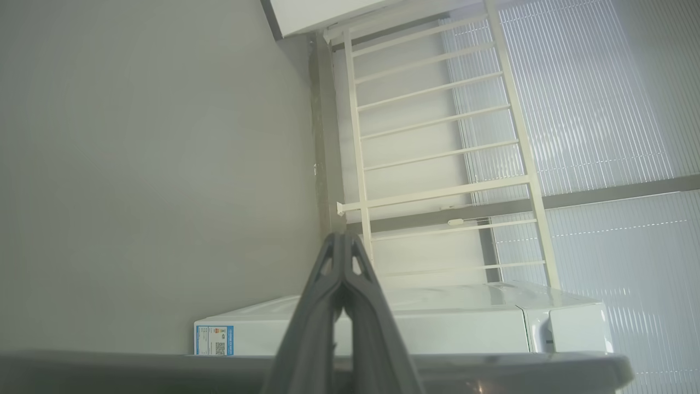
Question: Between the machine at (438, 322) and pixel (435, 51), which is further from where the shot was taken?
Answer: pixel (435, 51)

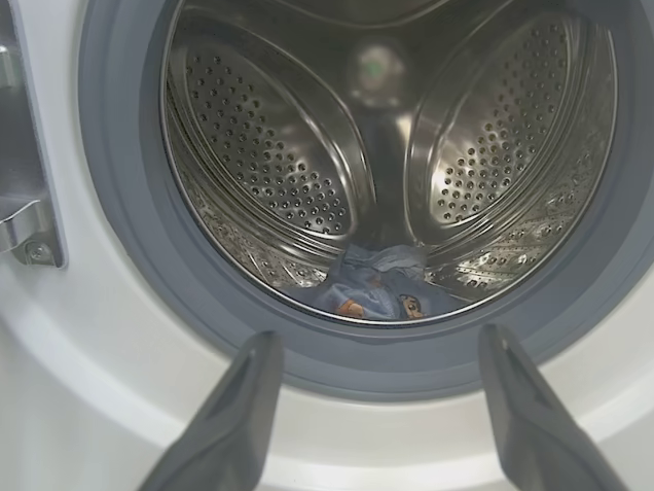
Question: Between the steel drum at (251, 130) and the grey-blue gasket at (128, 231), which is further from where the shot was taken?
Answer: steel drum

